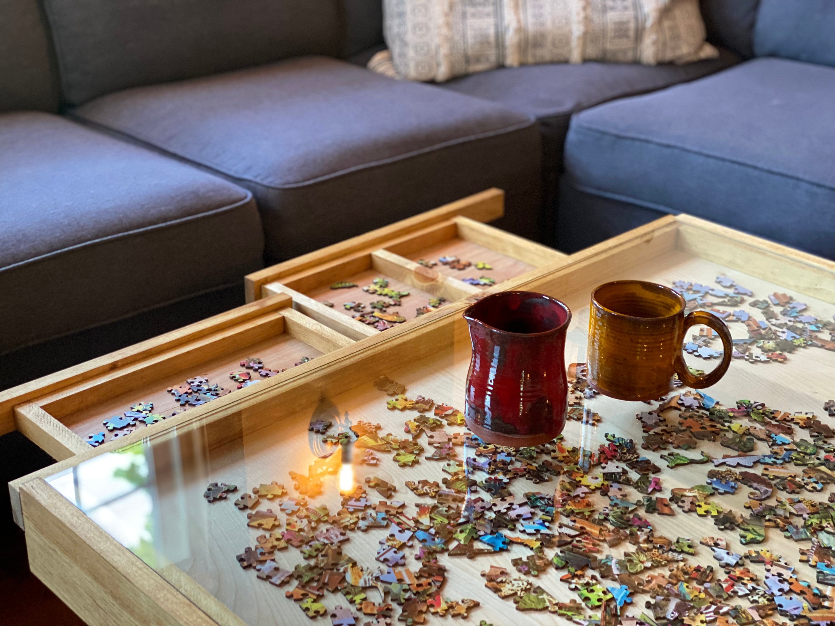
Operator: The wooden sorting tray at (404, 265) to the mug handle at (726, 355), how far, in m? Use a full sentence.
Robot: The distance separating the wooden sorting tray at (404, 265) and the mug handle at (726, 355) is roughly 0.470 m.
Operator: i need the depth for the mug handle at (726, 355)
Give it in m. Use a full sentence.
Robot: The mug handle at (726, 355) appears at a camera distance of 1.144 m.
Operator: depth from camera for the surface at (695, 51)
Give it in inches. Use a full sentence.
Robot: The camera sees the surface at (695, 51) at a depth of 90.4 in.
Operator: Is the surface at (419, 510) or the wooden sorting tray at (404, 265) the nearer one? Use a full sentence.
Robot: Out of the surface at (419, 510) and the wooden sorting tray at (404, 265), closest to the camera is the surface at (419, 510).
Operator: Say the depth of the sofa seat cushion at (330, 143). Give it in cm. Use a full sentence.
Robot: The sofa seat cushion at (330, 143) lies at roughly 177.3 cm from the camera.
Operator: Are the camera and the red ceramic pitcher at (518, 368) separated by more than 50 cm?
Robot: yep
